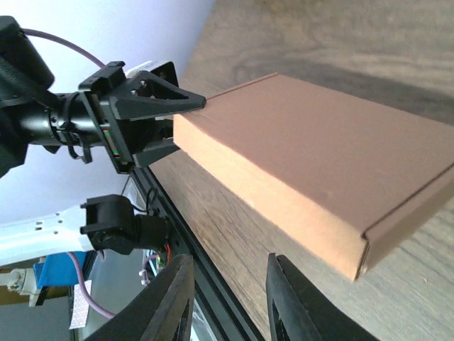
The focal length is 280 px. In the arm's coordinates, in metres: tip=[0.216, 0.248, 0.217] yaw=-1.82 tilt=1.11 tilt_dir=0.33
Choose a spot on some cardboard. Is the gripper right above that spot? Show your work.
Cardboard: pixel (349, 172)
Where the gripper would land: (420, 281)
Offset right in the picture ≈ 0.011 m, ignoring height (the point only appears left of the landing spot because of the viewpoint)
Offset up in the picture ≈ 0.058 m
Picture right, in the arm's axes = (cos(yaw), sin(yaw)) = (cos(-1.82), sin(-1.82)) = (-0.247, -0.969)
Picture up, in the arm's axes = (-sin(yaw), cos(yaw)) = (0.969, -0.247)
Move = offset right × picture right + offset up × picture up = 0.011 × (-0.247, -0.969) + 0.058 × (0.969, -0.247) = (0.053, -0.025) m
Target = tip + move = (0.216, 0.248) + (0.053, -0.025) = (0.269, 0.223) m
Distance to move = √(0.053² + (-0.025)²) = 0.059 m
Lined up (within 0.02 m)? 0.059 ≥ 0.02, so no
